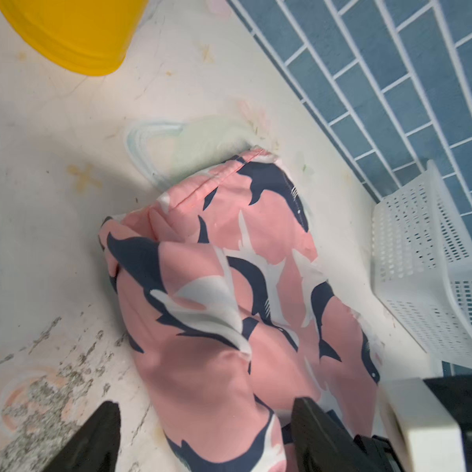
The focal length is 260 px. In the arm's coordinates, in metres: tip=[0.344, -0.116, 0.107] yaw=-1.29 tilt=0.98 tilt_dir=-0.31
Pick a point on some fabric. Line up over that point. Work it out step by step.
Fabric: pixel (290, 353)
Where the gripper would land: (109, 369)
Gap right in the picture: about 0.143 m
Gap up in the picture: about 0.005 m
Picture right, in the arm's axes = (cos(yaw), sin(yaw)) = (cos(-1.29), sin(-1.29)) = (0.277, -0.961)
Picture up, in the arm's axes = (-sin(yaw), cos(yaw)) = (0.961, 0.277)
Move = gap right * picture right + gap up * picture up = 0.143 * (0.277, -0.961) + 0.005 * (0.961, 0.277) = (0.044, -0.136) m
Goal = tip + move = (0.344, -0.116) + (0.044, -0.136) = (0.388, -0.252) m
Length of the move = sqrt(0.044^2 + (-0.136)^2) = 0.143 m
Lined up already (within 0.02 m)? 0.143 >= 0.02, so no
